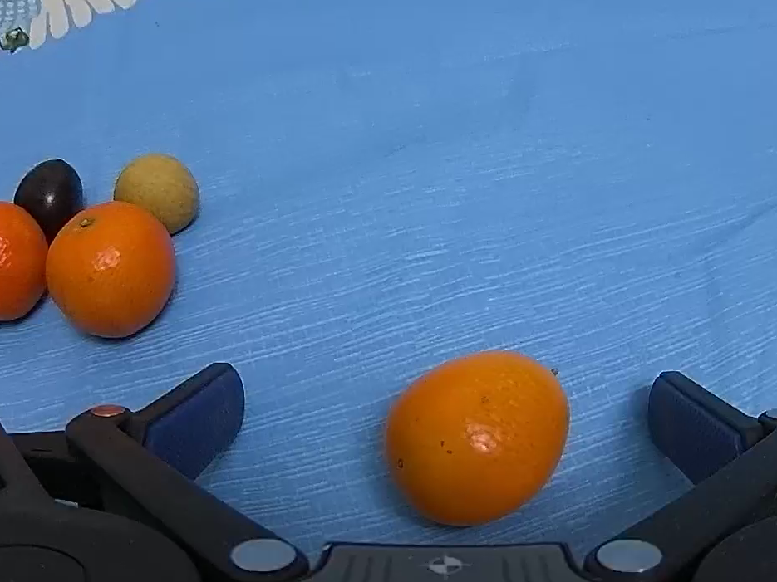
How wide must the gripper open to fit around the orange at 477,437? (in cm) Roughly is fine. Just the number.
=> 4
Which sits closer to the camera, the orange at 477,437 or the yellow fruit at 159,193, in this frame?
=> orange
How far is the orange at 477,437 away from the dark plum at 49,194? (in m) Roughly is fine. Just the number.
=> 0.16
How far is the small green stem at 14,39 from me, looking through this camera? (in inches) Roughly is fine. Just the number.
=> 11
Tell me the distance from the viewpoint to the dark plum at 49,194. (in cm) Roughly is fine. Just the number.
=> 18
